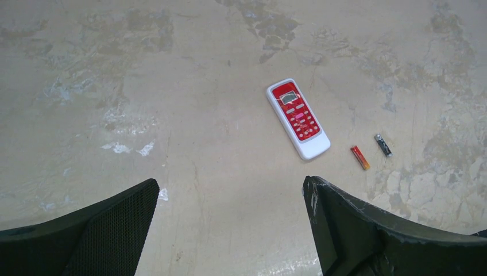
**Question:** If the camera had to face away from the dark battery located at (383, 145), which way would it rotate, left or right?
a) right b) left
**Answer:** b)

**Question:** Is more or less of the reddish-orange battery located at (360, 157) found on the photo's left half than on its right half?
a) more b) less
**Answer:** b)

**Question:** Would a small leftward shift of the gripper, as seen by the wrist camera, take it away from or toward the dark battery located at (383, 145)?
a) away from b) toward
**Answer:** a)

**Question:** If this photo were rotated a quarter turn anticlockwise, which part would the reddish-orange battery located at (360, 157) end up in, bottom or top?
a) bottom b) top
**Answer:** b)

